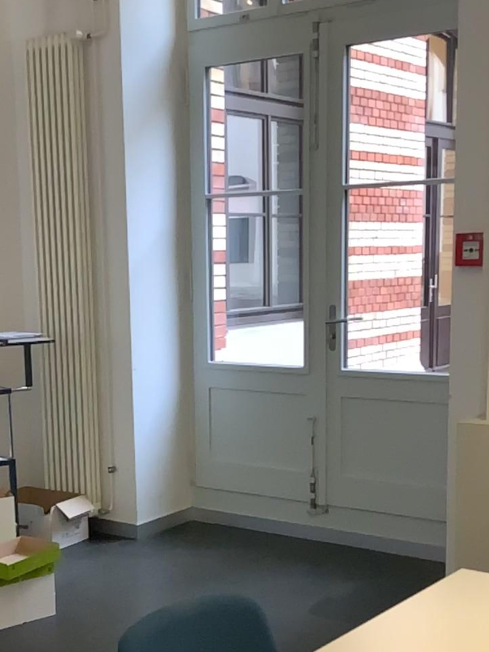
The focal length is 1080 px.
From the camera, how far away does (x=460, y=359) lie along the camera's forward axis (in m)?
4.40

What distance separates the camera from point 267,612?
4.60 m

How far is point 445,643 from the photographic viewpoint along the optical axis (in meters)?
2.12

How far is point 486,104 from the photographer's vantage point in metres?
4.29

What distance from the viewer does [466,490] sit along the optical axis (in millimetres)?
3493

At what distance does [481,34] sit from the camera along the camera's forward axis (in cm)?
436

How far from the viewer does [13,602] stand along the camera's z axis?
432 cm
